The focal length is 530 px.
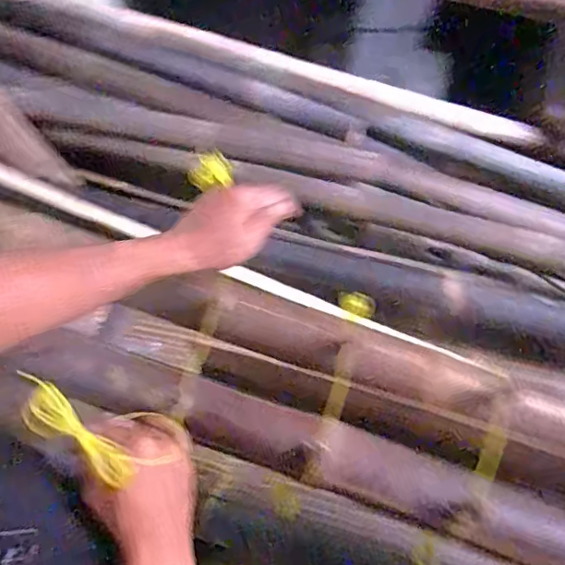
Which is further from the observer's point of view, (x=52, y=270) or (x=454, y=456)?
(x=454, y=456)

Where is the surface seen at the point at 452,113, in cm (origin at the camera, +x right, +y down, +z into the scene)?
(45.8, -45.6, 143.4)

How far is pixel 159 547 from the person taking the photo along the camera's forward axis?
0.449 meters

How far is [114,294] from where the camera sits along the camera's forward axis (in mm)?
486

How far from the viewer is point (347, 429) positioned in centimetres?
54.9

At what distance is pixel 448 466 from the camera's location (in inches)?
21.29

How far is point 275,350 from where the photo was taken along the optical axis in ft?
1.827

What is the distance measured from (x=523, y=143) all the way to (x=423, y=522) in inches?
44.06

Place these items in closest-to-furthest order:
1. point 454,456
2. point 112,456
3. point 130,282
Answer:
point 112,456, point 130,282, point 454,456

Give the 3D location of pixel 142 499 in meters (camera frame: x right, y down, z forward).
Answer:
(-0.121, 0.189, 0.459)

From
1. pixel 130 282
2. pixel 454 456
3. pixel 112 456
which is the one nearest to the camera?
pixel 112 456

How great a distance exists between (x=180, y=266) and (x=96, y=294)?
81mm

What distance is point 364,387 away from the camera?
0.536m

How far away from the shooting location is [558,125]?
128.2 centimetres

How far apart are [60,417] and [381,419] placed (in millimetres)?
306

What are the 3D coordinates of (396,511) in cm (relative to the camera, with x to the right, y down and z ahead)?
(11.2, 22.6, 52.5)

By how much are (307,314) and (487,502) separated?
0.835ft

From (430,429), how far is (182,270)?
0.960 feet

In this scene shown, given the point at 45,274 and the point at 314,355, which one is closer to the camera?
the point at 45,274

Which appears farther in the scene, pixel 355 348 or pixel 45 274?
pixel 355 348

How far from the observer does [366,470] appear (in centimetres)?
53.6

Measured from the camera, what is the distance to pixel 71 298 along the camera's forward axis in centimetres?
46.6

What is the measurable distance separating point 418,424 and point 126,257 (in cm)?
32.8
